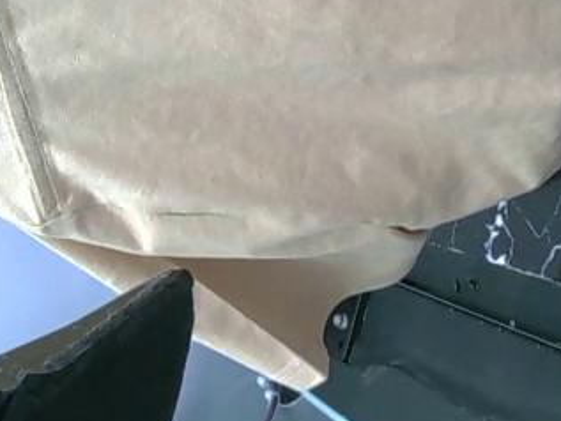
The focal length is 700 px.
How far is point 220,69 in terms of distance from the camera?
26.4 centimetres

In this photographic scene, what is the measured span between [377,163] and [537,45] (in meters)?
0.086

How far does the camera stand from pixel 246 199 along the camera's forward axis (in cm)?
30.4

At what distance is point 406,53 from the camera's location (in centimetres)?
26.6

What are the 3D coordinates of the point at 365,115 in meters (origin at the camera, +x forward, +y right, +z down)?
(0.289, 0.036, -0.040)

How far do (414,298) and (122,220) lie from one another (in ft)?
0.981

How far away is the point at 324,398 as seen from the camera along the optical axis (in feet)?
2.047

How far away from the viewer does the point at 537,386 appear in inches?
16.69

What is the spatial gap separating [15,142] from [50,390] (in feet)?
0.666

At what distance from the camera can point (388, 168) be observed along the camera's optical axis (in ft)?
1.021

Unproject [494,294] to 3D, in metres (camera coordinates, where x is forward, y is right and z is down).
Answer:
(0.474, 0.151, 0.060)

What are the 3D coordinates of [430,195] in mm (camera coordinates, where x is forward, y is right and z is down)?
(328, 73, -7)

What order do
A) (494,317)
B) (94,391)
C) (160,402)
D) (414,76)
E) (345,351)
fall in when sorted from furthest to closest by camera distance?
(345,351) > (494,317) > (414,76) > (160,402) > (94,391)

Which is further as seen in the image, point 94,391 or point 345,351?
point 345,351

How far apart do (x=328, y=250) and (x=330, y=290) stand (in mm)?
63

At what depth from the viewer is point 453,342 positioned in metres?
0.497

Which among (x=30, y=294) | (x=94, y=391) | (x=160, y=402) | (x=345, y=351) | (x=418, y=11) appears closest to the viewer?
(x=94, y=391)

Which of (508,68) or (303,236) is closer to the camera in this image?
(508,68)

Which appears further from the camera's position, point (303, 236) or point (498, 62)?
point (303, 236)

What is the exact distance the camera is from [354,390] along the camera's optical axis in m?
0.586

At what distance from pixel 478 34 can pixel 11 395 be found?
224 millimetres

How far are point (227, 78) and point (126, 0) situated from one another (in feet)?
0.153

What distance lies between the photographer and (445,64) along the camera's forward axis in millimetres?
271
